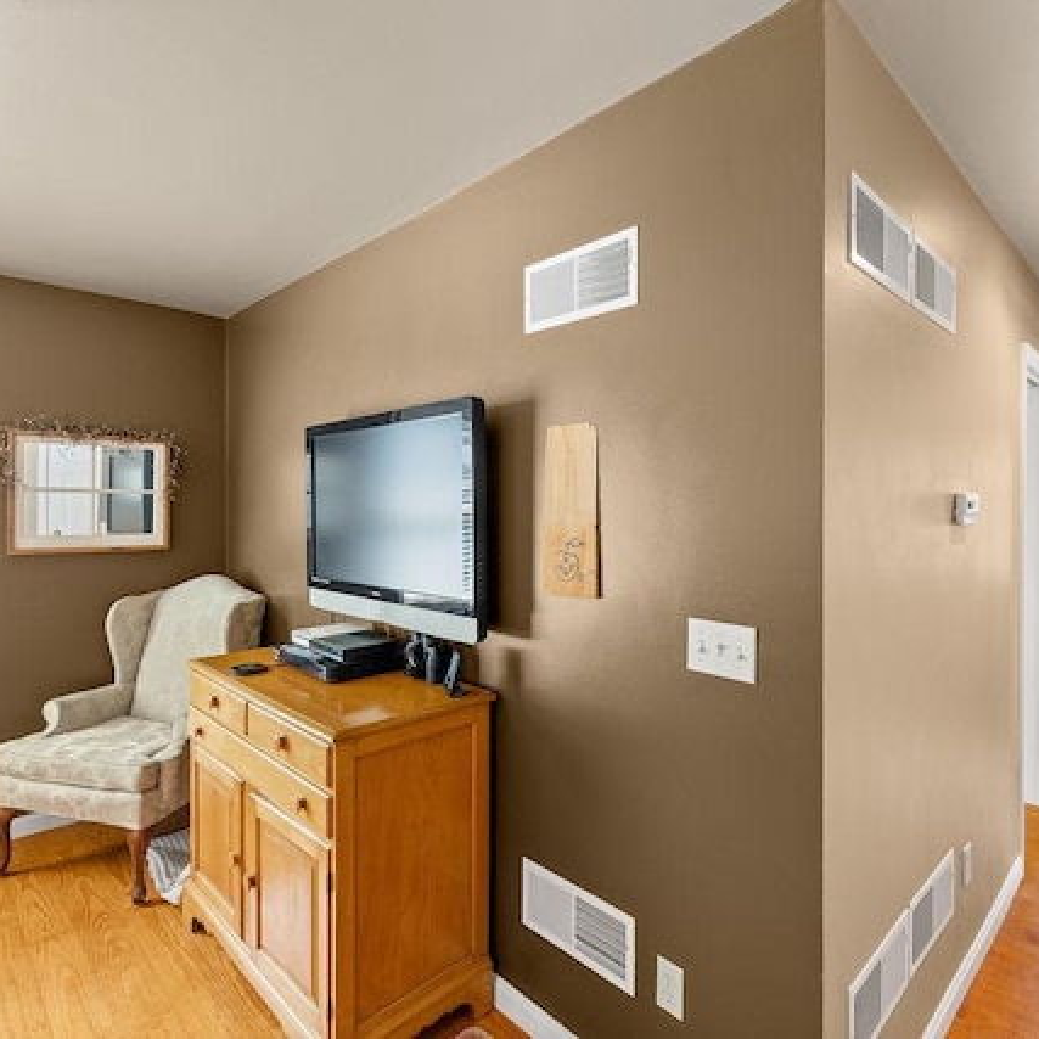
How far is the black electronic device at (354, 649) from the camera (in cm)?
221.3
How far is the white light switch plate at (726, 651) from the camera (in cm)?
149.9
